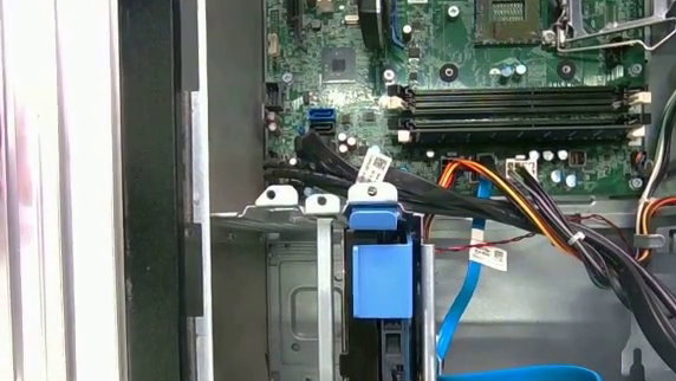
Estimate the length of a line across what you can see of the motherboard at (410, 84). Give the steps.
Real size ≈ 24.2 cm
Endpoints: (266, 84), (644, 84)
Size in the image = 644 − 266 = 378 px
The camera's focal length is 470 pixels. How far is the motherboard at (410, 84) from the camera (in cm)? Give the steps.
Depth = focal length × real size / size in the image = 470 × 24.2 / 378 = 30.1 cm
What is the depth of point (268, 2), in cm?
30.7
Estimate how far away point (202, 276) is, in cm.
15.9
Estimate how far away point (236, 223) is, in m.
0.194
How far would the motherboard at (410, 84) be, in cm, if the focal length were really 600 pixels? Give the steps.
Depth = focal length × real size / size in the image = 600 × 24.2 / 378 = 38.4 cm
